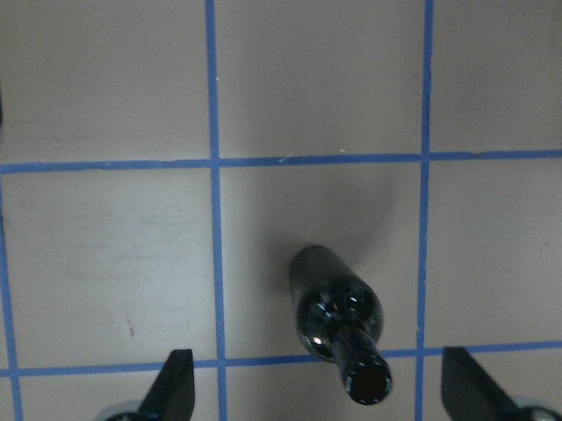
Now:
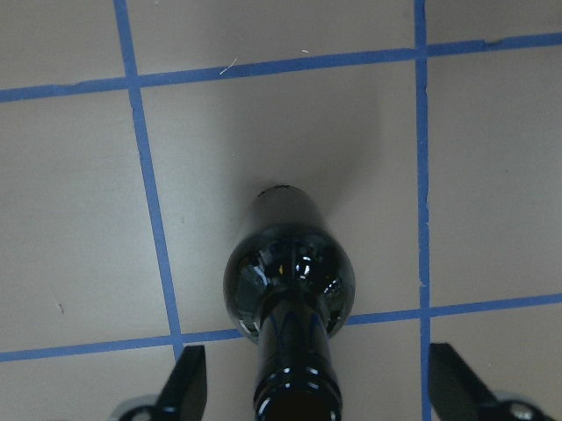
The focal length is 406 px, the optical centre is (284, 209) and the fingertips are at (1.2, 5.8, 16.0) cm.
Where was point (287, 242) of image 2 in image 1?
[339, 287]
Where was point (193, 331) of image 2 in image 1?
[235, 357]
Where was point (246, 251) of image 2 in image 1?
[311, 292]
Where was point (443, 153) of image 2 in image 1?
[438, 231]
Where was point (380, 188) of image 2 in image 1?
[390, 252]
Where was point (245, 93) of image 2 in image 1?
[296, 176]
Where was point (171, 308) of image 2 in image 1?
[220, 337]
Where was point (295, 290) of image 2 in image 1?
[349, 319]
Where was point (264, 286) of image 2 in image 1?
[328, 316]
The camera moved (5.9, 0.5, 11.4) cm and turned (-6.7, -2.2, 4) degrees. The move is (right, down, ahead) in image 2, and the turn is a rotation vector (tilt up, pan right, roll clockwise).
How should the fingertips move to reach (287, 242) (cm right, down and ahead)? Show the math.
In image 1: (339, 287)
Lens distortion: small
Without the rotation = (339, 287) rotated by (6.7, 2.2, -4) degrees = (358, 234)
Shift in x = 358 - 287 = 71 px
Pixels from centre = 358 - 284 = 74 px
Depth = (focal length * move right - pixels from centre * move ahead) / shift = (406 * 5.9 - 74 * 11.4) / 71 = (2395.4 - 843.6) / 71 = 1551.8 / 71 = 21.9 cm
Right of the camera = (x - centre x) * depth / focal length = (287 - 284) * 21.9 / 406 = 0.2 cm
Down from the camera = (y - centre y) * depth / focal length = (242 - 209) * 21.9 / 406 = 1.8 cm
From the fingertips = (right, down, depth) - fingertips = (0.2, 1.8, 21.9) - (1.2, 5.8, 16.0) = (-1.0, -4.0, 5.9) cm
Is that point where the fingertips would close? no
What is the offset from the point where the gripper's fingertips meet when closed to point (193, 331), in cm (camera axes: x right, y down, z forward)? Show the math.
In image 1: (235, 357)
Lens distortion: small
Without the rotation = (235, 357) rotated by (6.7, 2.2, -4) degrees = (261, 307)
Shift in x = 261 - 193 = 68 px
Pixels from centre = 261 - 284 = -23 px
Depth = (focal length * move right - pixels from centre * move ahead) / shift = (406 * 5.9 - (-23) * 11.4) / 68 = (2395.4 - (-262.2)) / 68 = 2657.6 / 68 = 39.1 cm
Right of the camera = (x - centre x) * depth / focal length = (193 - 284) * 39.1 / 406 = -8.8 cm
Down from the camera = (y - centre y) * depth / focal length = (331 - 209) * 39.1 / 406 = 11.7 cm
From the fingertips = (right, down, depth) - fingertips = (-8.8, 11.7, 39.1) - (1.2, 5.8, 16.0) = (-10.0, 5.9, 23.1) cm
Is that point where the fingertips would close? no
